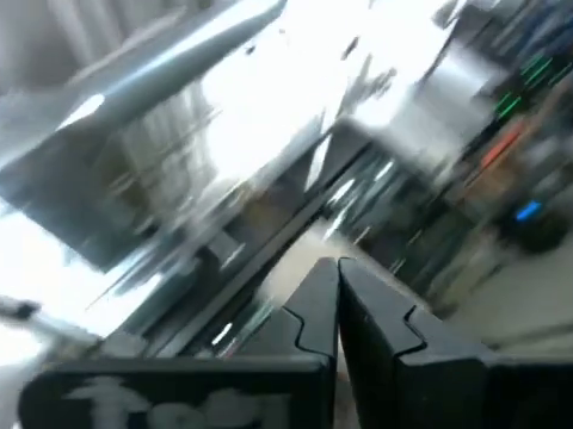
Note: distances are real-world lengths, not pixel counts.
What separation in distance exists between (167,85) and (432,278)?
3242 millimetres

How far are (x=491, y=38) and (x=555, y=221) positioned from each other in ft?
5.927

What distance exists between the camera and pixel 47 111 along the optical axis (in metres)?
1.952

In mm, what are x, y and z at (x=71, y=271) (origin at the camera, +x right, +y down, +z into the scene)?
(-1633, 432, 3019)

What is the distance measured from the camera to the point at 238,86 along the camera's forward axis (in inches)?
119.78

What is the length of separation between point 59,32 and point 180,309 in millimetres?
2725

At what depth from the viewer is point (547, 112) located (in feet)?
11.358

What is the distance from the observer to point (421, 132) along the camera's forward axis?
395.0cm

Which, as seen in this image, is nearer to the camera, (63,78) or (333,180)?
(63,78)

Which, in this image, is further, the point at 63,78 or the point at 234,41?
the point at 234,41

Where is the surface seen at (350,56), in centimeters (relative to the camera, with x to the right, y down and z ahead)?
(61.5, -151.1, 365.8)

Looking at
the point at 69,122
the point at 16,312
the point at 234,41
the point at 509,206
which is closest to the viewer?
the point at 69,122

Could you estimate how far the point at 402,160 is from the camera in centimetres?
407.1

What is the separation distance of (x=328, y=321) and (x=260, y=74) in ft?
10.703

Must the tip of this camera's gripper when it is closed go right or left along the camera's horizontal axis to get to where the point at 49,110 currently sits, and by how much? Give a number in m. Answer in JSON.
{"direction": "left", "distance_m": 1.179}

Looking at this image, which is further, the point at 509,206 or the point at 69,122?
the point at 509,206

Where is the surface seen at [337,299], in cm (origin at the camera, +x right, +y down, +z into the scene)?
(1.1, 1.8, 8.1)

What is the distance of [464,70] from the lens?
367.6 cm

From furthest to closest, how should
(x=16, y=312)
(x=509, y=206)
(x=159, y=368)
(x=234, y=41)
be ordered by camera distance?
(x=509, y=206)
(x=16, y=312)
(x=234, y=41)
(x=159, y=368)

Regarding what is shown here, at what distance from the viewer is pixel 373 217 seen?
4.230 metres

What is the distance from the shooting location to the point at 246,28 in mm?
2378

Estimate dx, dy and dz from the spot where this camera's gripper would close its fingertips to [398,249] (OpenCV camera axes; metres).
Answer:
(1.213, 0.368, 4.075)

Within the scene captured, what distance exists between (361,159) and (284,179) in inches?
34.06

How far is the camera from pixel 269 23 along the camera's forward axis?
8.091 ft

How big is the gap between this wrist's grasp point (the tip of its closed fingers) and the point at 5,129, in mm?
2270

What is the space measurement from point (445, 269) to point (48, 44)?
3.828 m

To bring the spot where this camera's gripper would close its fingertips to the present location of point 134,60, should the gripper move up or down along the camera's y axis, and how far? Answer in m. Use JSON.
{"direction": "up", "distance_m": 0.859}
